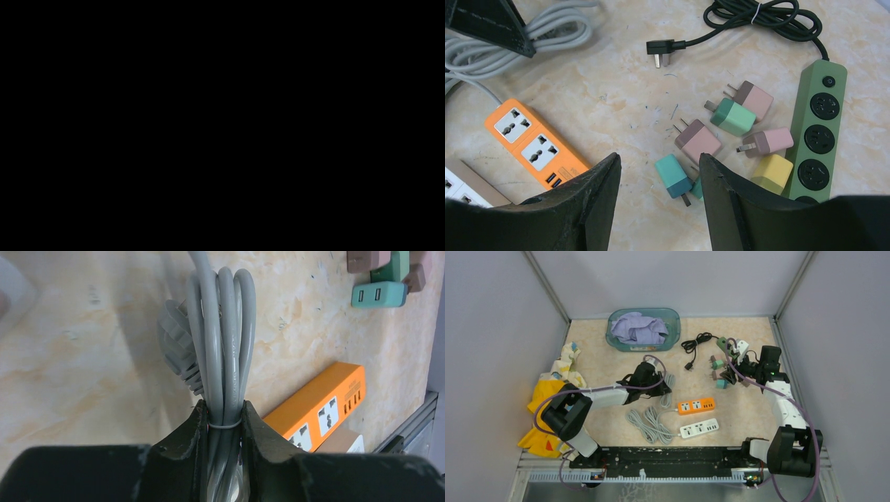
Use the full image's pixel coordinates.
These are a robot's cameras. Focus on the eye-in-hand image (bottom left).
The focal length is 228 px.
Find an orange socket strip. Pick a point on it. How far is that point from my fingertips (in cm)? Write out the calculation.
Where the fingertips would meet: at (226, 405), depth: about 14.9 cm
Orange socket strip: at (320, 408), depth: about 22.1 cm
Ahead = object depth - fingertip depth = 22.1 - 14.9 = 7.2 cm
Right of the fingertips: about 9.2 cm
Down from the fingertips: about 1.2 cm
Straight-line distance = sqrt(ahead^2 + right^2 + down^2) = sqrt(7.2^2 + 9.2^2 + 1.2^2) = 11.7 cm
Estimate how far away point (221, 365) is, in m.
0.12
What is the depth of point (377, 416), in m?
0.38
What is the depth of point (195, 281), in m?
0.11
